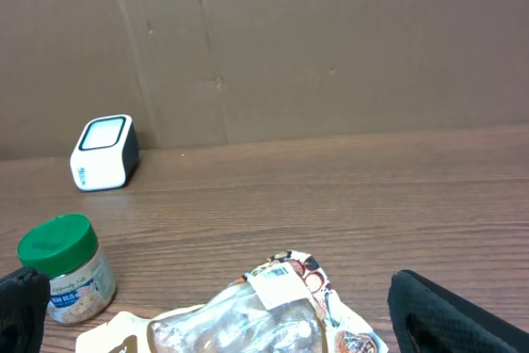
(1) To reach the snack bag seen at column 278, row 311, which way would the jar need to slide across the image, right or left?
A: left
B: right
Solution: B: right
(2) The snack bag seen at column 278, row 311 is the goal: which vertical direction on screen gets the jar there?
A: down
B: up
Solution: A: down
(3) Is the gripper's fingertip position past the jar after moving 7.3 cm forward?
A: Yes
B: No
Solution: B: No
